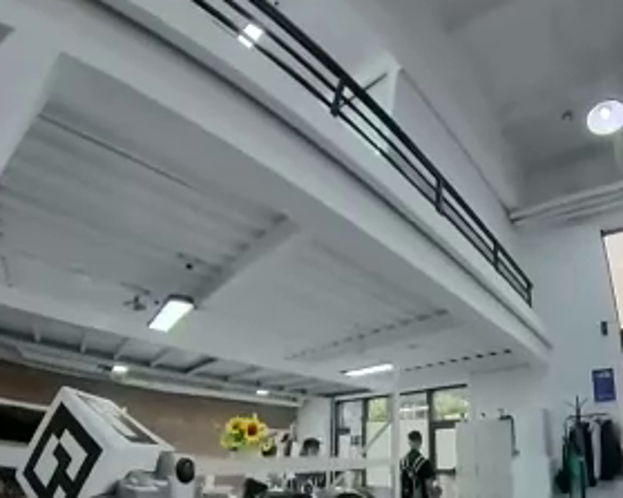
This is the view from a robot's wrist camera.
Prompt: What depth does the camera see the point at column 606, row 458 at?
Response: around 2314 mm

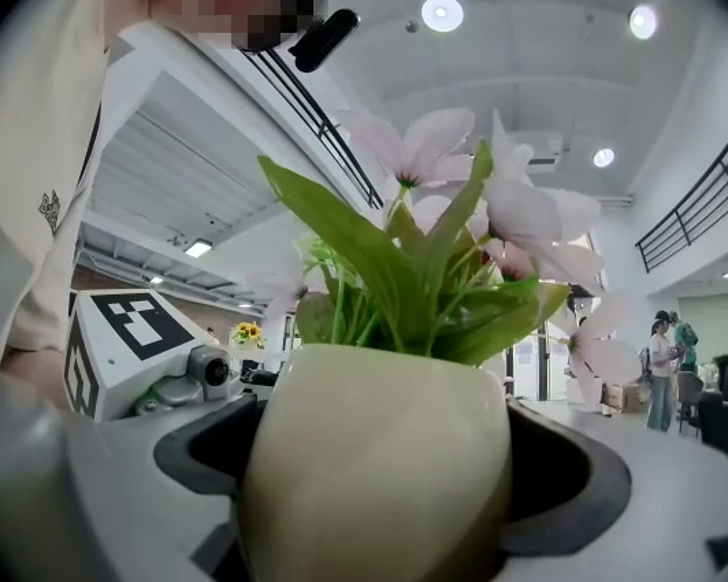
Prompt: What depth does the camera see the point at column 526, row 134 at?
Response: around 2948 mm

